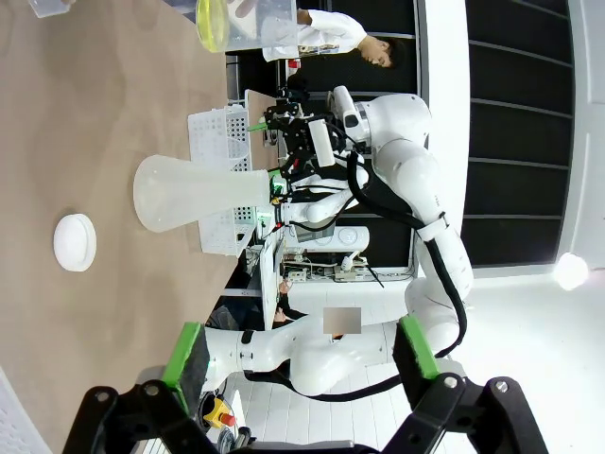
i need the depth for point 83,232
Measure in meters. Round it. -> It's 0.28 meters away.
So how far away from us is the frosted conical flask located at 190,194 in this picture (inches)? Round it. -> Roughly 16 inches.
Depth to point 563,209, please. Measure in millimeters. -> That's 4580 millimeters.
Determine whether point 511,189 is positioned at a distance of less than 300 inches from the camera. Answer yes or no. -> Yes
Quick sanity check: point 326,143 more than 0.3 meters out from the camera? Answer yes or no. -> Yes
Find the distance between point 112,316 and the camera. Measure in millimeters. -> Around 335 millimeters.
